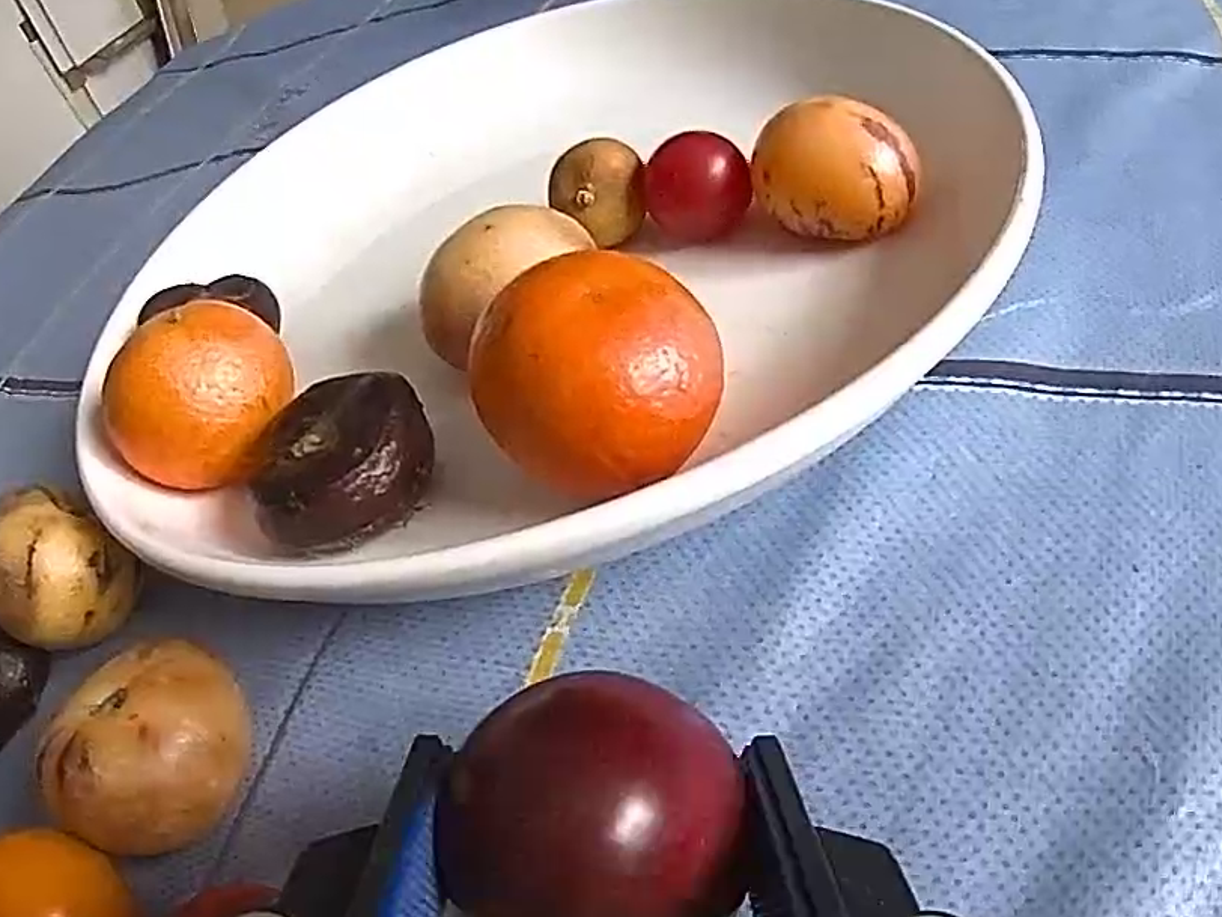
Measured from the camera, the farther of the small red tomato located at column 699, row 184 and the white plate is the white plate.
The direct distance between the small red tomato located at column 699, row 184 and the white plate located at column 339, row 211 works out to fourteen centimetres.
